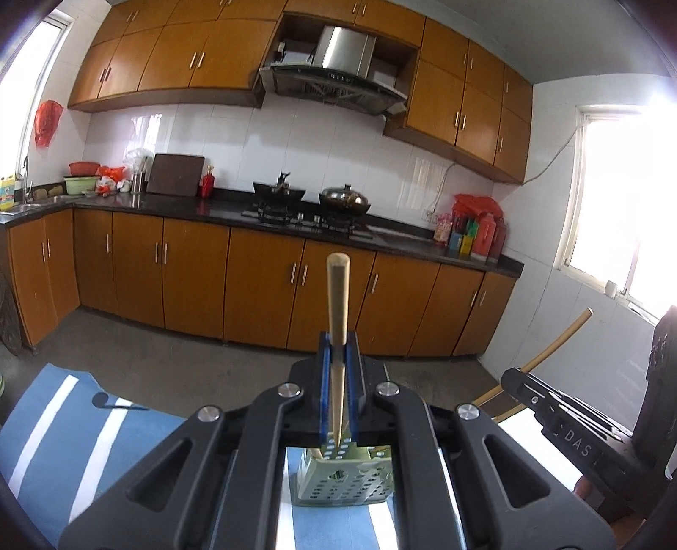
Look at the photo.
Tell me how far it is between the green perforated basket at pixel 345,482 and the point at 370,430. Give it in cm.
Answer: around 22.2 centimeters
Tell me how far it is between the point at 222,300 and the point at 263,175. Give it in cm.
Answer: around 87.3 centimeters
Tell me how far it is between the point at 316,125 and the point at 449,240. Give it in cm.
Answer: around 128.5 centimeters
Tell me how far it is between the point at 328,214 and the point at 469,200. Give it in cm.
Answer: around 113.9 centimeters
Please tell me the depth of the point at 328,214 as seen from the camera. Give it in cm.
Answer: around 148.2 centimeters
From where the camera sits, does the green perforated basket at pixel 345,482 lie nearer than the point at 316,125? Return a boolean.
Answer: true
